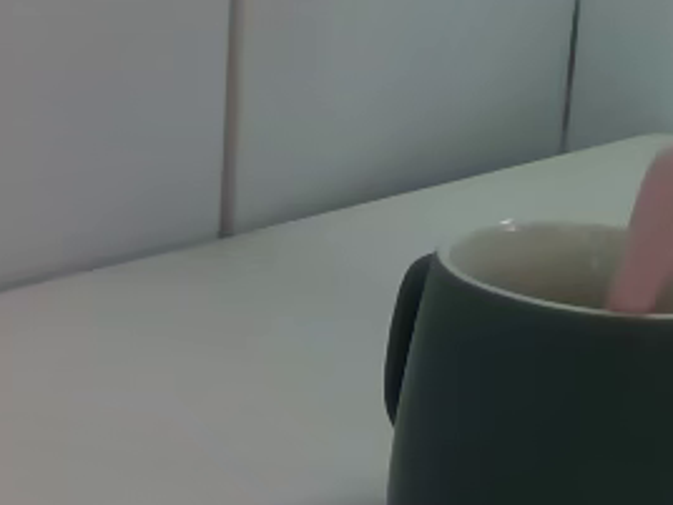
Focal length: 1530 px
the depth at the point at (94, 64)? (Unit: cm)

59.2 cm

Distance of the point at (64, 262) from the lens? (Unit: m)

0.610 m

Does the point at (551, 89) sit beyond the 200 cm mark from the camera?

nope

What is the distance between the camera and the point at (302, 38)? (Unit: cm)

69.3 cm

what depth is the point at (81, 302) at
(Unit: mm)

589 mm

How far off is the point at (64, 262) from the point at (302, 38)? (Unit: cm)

15.8 cm

